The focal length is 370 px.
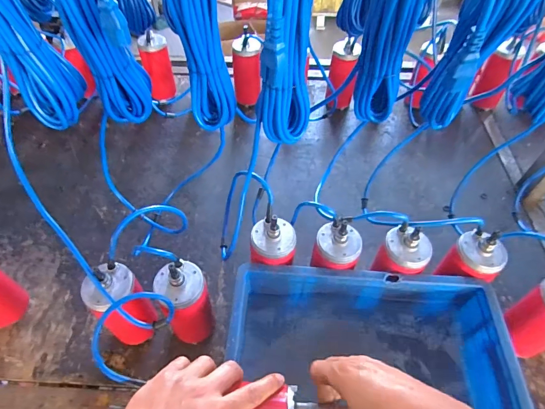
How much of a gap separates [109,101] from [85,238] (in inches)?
14.96

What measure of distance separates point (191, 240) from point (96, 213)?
22.9 cm

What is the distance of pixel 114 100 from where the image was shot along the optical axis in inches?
19.42

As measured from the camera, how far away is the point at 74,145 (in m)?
0.963

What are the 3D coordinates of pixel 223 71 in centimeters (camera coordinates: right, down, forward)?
(-6.5, -17.7, 48.5)

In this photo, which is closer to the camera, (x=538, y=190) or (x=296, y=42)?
(x=296, y=42)

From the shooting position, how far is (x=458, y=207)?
2.833 feet

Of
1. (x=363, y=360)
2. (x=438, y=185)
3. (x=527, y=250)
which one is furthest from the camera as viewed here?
(x=438, y=185)

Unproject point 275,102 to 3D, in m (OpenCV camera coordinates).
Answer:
(0.003, -0.131, 0.472)

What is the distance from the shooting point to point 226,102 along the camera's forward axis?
1.657 feet

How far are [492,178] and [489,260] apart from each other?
42.6 cm

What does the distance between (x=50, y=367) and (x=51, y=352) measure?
0.024 meters

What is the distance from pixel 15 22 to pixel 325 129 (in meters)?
0.737

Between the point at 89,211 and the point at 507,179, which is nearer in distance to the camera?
the point at 89,211

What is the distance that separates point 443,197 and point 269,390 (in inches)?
25.43

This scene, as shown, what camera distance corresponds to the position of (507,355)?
51.5 centimetres

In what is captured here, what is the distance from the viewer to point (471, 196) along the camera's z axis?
879 millimetres

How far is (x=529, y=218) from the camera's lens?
82.2cm

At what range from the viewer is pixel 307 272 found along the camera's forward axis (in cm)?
58.7

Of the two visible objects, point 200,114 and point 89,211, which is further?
point 89,211

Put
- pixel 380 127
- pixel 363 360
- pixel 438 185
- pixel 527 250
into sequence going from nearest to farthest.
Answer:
pixel 363 360, pixel 527 250, pixel 438 185, pixel 380 127

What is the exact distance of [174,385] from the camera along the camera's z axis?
0.387 m

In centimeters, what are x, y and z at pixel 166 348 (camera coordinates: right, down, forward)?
(-18.6, 25.4, 64.2)
